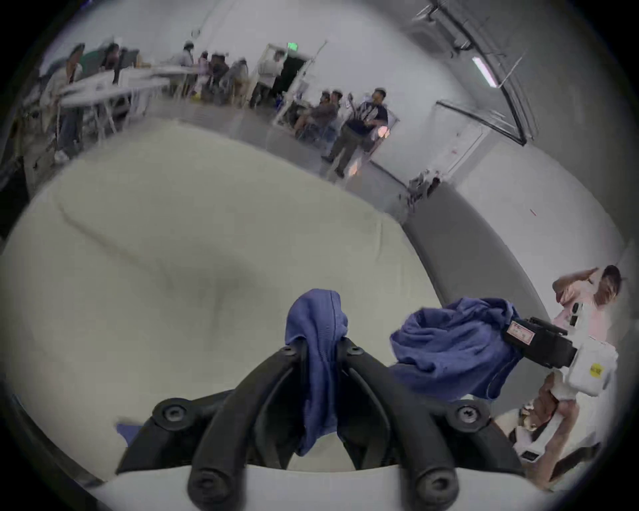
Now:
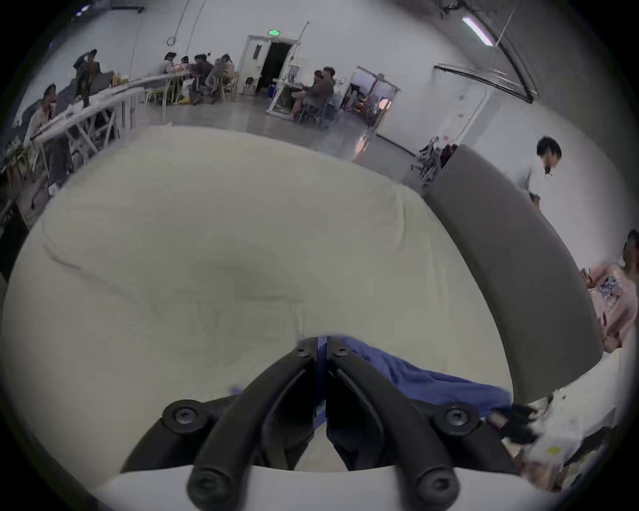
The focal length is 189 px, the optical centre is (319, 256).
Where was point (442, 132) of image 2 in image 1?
[434, 166]
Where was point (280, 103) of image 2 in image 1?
[284, 117]
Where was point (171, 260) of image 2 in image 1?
[186, 245]
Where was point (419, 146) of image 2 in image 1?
[410, 177]
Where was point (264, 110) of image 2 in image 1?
[268, 121]
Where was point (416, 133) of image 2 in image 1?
[408, 164]
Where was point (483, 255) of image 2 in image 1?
[449, 282]
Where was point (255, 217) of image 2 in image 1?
[256, 223]
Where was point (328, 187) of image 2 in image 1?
[318, 207]
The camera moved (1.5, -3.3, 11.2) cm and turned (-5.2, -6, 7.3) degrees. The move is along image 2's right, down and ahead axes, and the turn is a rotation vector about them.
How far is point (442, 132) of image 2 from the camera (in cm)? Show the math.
Same point in image 1: (434, 166)
Lens distortion: too large to triangulate
Estimated depth ≈ 546.8 cm
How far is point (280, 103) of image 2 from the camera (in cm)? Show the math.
Same point in image 1: (284, 117)
Lens distortion: too large to triangulate
Estimated depth ≈ 308.1 cm
